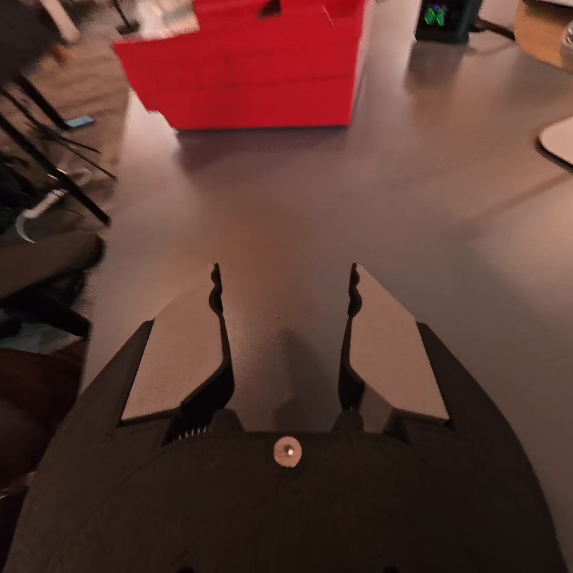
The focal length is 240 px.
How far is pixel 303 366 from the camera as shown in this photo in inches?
6.64

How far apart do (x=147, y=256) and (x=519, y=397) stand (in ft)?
1.025

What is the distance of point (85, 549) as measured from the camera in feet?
0.125

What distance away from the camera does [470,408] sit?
0.204ft

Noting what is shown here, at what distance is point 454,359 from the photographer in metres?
0.075

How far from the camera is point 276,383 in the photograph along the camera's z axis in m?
0.166

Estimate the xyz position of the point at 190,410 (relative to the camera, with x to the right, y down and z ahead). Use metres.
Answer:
(-0.025, 0.032, 0.062)

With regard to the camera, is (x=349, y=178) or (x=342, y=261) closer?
(x=342, y=261)

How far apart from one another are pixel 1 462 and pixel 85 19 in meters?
7.992

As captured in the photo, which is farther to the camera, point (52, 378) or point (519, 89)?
point (52, 378)

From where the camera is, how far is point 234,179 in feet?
0.934

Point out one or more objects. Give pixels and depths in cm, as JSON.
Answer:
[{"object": "grey table", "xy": [310, 192], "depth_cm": 25.4}, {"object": "red box", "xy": [248, 71], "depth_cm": 26.1}]

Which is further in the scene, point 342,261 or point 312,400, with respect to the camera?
point 342,261

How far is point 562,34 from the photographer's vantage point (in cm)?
16.6

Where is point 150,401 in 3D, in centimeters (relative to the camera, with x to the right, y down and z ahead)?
(-3.5, 3.0, 6.3)

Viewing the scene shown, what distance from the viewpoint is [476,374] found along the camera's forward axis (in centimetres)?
14.9

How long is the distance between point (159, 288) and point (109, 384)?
174mm

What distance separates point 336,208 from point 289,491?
229mm
